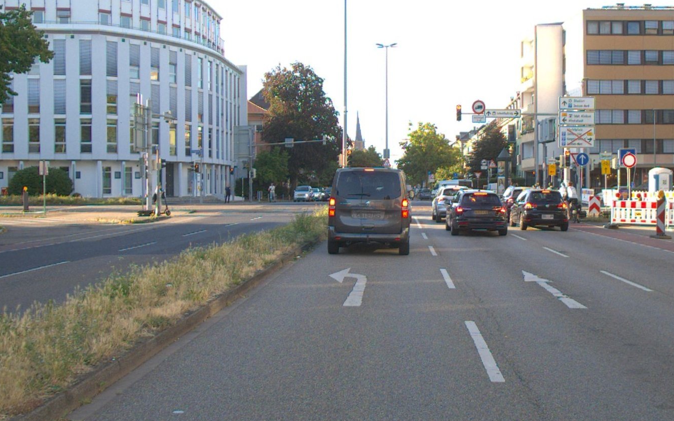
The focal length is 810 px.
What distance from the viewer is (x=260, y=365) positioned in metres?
7.03

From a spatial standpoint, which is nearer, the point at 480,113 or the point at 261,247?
the point at 261,247

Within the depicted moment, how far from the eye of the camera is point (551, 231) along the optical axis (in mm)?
27928

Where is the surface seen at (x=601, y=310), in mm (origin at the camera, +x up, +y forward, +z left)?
(-1193, 9973, -3287)

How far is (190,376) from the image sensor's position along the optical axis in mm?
6731

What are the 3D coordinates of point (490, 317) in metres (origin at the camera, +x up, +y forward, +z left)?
(-1.19, 9.45, -1.79)

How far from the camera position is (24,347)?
670 cm

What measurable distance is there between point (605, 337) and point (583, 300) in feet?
8.68

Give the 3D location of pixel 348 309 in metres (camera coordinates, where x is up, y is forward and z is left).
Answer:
(-1.18, 10.20, -0.14)

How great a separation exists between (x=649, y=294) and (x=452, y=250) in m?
8.25

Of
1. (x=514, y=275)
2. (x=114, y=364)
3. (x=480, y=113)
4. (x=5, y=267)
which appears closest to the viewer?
(x=114, y=364)

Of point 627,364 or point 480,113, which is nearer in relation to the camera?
point 627,364

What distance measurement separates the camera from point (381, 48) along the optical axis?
3068 inches

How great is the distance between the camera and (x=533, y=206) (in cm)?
2928

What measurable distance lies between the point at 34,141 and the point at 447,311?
78.8m

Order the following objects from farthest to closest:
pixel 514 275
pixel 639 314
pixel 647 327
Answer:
pixel 514 275 → pixel 639 314 → pixel 647 327

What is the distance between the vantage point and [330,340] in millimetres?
8154

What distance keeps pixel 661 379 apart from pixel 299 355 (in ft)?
10.3

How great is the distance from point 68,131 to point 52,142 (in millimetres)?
1827

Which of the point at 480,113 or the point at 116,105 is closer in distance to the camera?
the point at 480,113

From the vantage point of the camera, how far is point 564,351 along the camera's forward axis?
7.53 m

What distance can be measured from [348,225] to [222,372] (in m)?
11.1

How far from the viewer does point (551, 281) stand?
13136 mm
